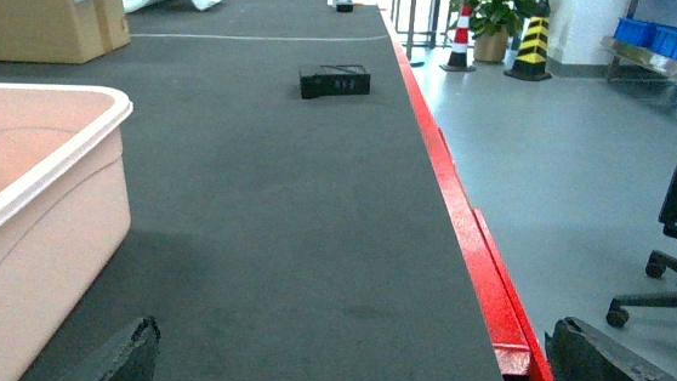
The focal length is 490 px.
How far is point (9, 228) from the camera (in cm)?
30.4
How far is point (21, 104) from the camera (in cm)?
48.0
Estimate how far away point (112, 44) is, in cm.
128.4
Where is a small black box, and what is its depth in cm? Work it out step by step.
Position in the image: (334, 81)
Endpoints: (299, 83), (370, 77)
Span in the image = sqrt((370 - 299)^2 + (83 - 77)^2) = 71 px
Physical span: about 13.9 cm
Distance from the camera = focal length * physical span / span in the image = 490 * 13.9 / 71 = 95.9 cm
